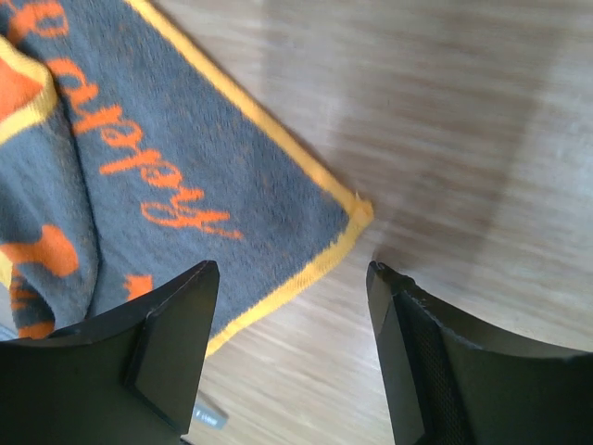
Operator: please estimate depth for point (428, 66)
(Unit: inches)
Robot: It's 4.1 in away.
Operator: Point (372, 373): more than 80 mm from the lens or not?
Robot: yes
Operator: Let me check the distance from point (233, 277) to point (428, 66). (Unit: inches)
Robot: It's about 5.5 in.
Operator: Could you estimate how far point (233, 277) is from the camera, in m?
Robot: Point (233, 277) sits about 0.195 m away.
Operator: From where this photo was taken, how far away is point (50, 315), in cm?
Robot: That's 27.3 cm.
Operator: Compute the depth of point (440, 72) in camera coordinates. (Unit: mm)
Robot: Point (440, 72) sits about 103 mm away.
